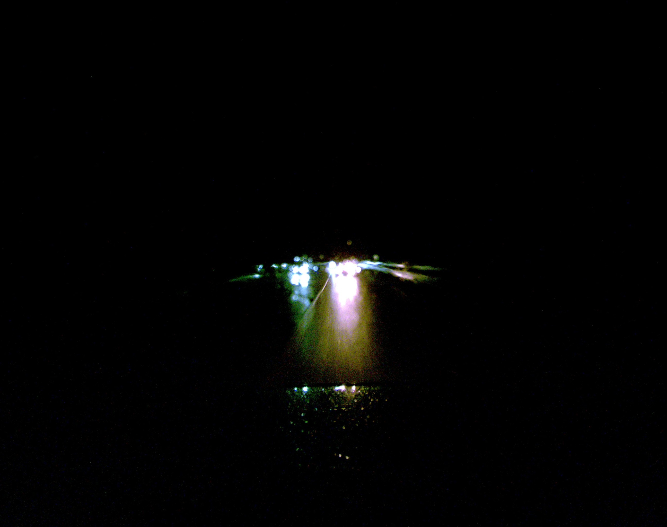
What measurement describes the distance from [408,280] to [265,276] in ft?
81.5

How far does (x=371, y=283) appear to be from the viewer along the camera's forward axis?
16.7 m

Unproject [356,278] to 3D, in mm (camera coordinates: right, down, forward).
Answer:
(1973, 1161, 21806)

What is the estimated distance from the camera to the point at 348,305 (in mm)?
9149

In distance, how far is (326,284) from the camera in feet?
57.1

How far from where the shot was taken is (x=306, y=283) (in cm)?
1898

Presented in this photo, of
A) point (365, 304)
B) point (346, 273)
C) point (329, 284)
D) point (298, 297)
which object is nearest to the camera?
point (365, 304)

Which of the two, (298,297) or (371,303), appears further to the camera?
(298,297)

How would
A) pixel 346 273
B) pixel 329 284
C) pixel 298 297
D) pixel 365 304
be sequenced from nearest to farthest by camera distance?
pixel 365 304 → pixel 298 297 → pixel 329 284 → pixel 346 273

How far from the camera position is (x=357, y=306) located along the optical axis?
28.8 feet

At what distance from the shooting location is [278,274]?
3952cm

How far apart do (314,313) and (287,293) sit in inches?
234

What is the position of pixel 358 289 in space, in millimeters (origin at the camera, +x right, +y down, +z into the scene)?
(1399, 1406, 14020)

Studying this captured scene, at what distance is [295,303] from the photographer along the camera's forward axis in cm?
999

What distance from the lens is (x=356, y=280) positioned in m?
20.4

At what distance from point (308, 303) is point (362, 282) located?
27.9 feet

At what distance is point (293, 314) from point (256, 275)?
2403 centimetres

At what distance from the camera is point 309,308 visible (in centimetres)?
873

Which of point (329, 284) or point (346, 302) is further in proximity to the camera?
point (329, 284)

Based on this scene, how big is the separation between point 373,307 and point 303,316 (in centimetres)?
262

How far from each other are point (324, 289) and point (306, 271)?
78.3ft

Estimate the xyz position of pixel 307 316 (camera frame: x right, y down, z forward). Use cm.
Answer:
(-87, 160, 752)

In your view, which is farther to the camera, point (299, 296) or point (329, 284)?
point (329, 284)
